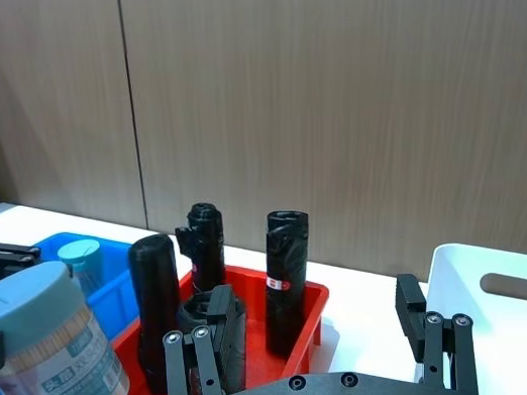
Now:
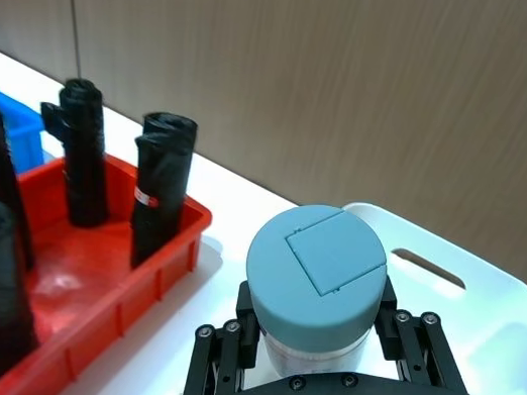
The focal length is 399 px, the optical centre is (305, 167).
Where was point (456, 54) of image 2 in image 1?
[474, 112]
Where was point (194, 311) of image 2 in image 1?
hidden
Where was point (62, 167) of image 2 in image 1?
[193, 282]
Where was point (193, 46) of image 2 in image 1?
[254, 163]
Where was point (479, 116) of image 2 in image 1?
[506, 152]
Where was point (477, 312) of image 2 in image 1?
out of view
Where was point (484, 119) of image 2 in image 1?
[511, 153]
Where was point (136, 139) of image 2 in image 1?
[267, 235]
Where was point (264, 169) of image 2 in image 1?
[335, 249]
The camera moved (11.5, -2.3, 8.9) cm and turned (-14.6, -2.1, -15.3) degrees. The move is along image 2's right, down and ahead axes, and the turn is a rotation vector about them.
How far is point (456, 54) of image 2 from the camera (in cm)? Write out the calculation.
In image 1: (474, 112)
Lens distortion: small
With the camera's turn undone = (474, 112) rotated by (14.6, 2.1, 15.3) degrees = (525, 56)
Shift in x = 525 - 456 = 69 px
Pixels from centre = 525 - 305 = 220 px
Depth = (focal length * move right - pixels from centre * move ahead) / shift = (399 * 11.5 - 220 * 8.9) / 69 = (4588.5 - 1958) / 69 = 2630.5 / 69 = 38.1 cm
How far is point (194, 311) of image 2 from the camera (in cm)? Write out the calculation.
In image 1: hidden, so can't triangulate
Depth by eye: about 38.9 cm
